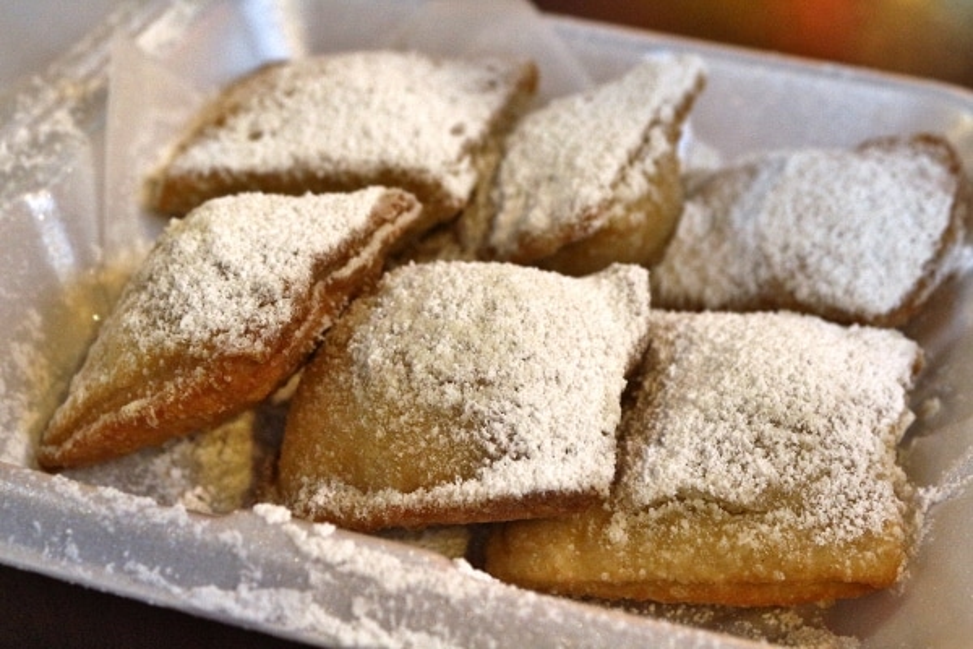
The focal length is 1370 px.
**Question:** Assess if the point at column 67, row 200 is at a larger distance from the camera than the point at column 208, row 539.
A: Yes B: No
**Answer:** A: Yes

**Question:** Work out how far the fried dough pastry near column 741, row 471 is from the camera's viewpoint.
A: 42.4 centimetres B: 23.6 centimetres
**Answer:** B: 23.6 centimetres

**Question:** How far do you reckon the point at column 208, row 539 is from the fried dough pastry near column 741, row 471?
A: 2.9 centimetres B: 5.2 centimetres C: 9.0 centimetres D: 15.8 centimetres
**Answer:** C: 9.0 centimetres

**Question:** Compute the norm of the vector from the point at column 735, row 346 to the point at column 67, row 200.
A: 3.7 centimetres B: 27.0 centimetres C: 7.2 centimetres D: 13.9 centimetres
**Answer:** D: 13.9 centimetres

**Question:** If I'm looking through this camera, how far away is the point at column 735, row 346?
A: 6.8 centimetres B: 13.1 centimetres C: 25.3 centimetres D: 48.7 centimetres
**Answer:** C: 25.3 centimetres

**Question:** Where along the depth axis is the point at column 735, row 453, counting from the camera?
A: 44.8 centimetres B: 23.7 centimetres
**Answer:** B: 23.7 centimetres

